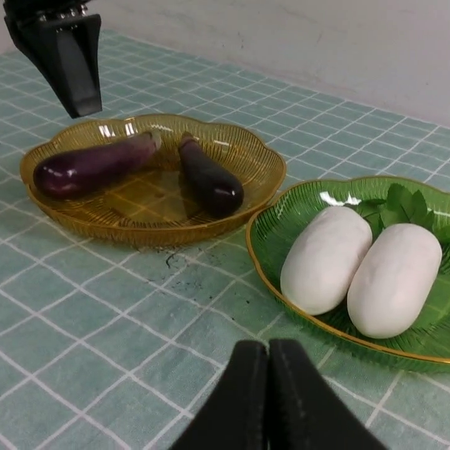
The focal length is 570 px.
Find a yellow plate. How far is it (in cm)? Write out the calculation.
Pixel: (144, 213)
Opposite edges: (22, 180), (282, 180)
Apparent size = 282 - 22 = 260 px
Actual size ~ 25.3 cm
Depth = focal length * actual size / apparent size = 570 * 25.3 / 260 = 55.5 cm
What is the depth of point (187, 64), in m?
1.031
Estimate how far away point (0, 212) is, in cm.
56.8
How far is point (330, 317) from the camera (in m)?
0.449
